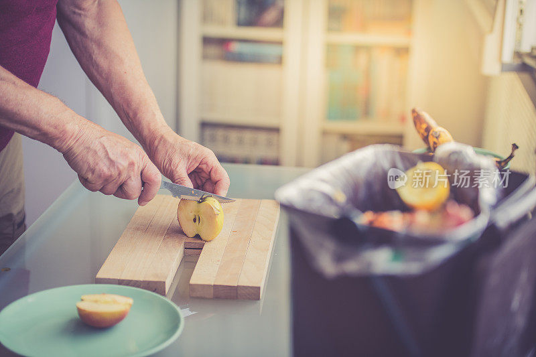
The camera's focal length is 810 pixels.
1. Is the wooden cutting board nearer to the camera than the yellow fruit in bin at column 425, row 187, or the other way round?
The yellow fruit in bin
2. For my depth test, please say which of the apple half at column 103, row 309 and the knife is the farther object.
The knife
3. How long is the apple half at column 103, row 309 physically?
Roughly 6.8 cm
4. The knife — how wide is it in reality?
Roughly 1.8 cm
